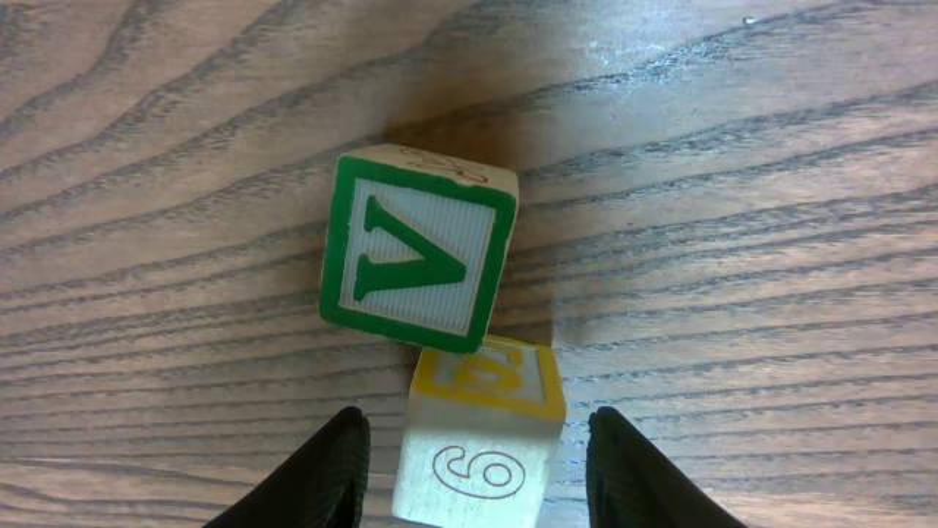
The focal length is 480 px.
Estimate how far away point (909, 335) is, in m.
0.105
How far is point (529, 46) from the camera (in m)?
0.095
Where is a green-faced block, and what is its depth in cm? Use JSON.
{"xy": [425, 204], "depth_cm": 7.6}
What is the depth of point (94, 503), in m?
0.143
